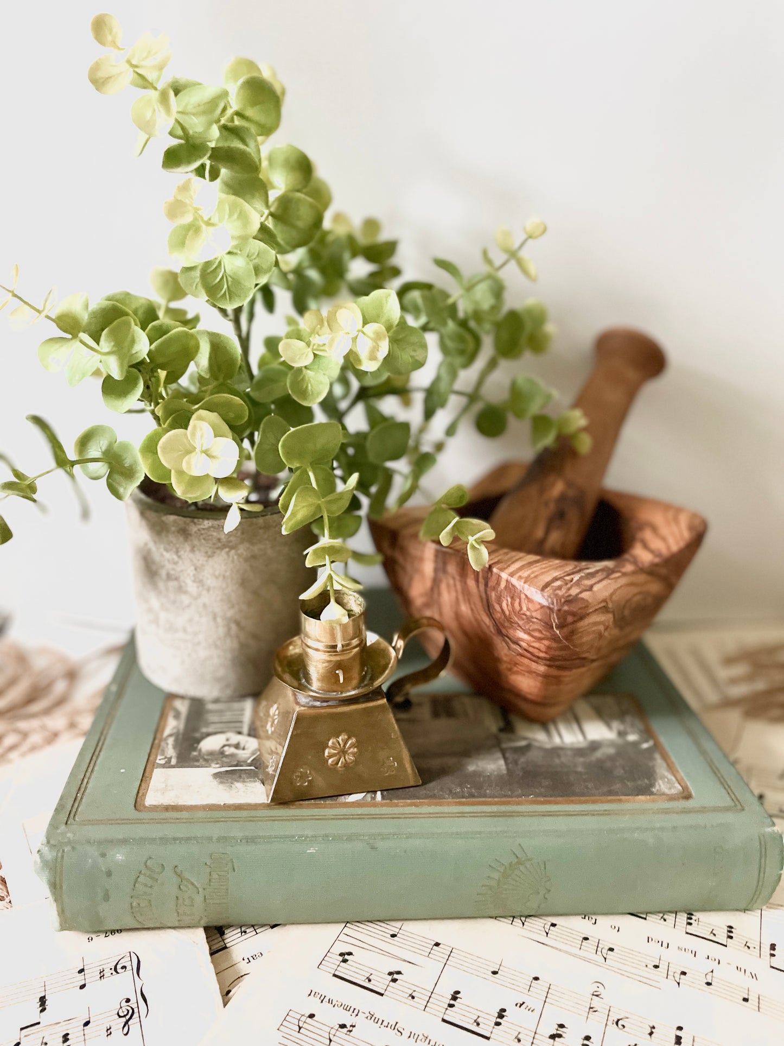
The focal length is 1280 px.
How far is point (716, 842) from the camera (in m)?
0.39
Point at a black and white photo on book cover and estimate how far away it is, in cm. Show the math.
Location: (438, 752)
Opposite edges: (150, 756), (668, 756)
Span in the image = 668 - 150 = 518 px
Actual span ~ 17.2 cm
Distance from the camera = focal length * actual span / span in the image = 1280 * 17.2 / 518 = 42.5 cm
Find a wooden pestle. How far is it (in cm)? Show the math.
Location: (569, 472)
Opposite edges: (524, 551), (643, 334)
Span in the image = sqrt((643 - 524)**2 + (551 - 334)**2) = 247 px
Actual span ~ 9.0 cm
Distance from the camera = focal length * actual span / span in the image = 1280 * 9.0 / 247 = 46.6 cm
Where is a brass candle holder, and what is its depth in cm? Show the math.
Location: (338, 707)
Opposite edges: (304, 797), (363, 601)
Span in the image = sqrt((363 - 304)**2 + (797 - 601)**2) = 205 px
Actual span ~ 6.4 cm
Distance from the camera = focal length * actual span / span in the image = 1280 * 6.4 / 205 = 40.0 cm
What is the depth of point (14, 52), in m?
0.46
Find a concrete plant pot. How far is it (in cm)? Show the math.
Location: (214, 597)
Opposite edges: (201, 512), (226, 696)
Span in the image = sqrt((226 - 201)**2 + (696 - 512)**2) = 186 px
Actual span ~ 6.2 cm
Distance from the camera = focal length * actual span / span in the image = 1280 * 6.2 / 186 = 42.7 cm
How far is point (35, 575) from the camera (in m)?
0.53
